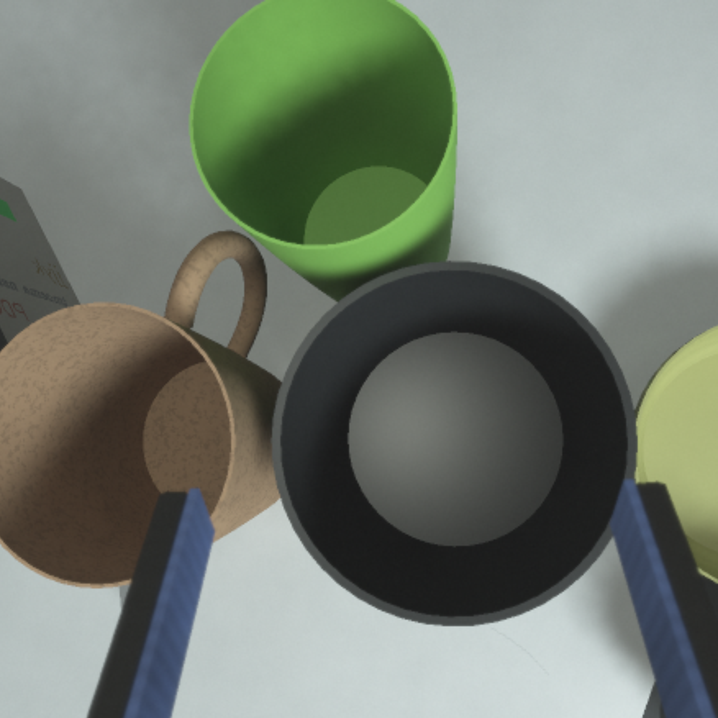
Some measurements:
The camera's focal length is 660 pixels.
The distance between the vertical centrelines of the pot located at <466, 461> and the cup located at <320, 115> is 0.10 meters.
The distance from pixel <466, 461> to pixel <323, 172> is 0.15 meters.
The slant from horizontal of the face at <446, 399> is 0°.
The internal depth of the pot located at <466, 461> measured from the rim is 0.10 meters.
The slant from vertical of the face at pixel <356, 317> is 2°.
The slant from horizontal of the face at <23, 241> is 90°.
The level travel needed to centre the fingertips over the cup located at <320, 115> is 0.11 meters.
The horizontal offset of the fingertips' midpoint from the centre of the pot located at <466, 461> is 0.01 meters.
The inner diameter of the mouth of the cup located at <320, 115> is 0.08 meters.
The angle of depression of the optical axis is 79°.
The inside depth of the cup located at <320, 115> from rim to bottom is 0.12 meters.
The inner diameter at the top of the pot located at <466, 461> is 0.11 meters.
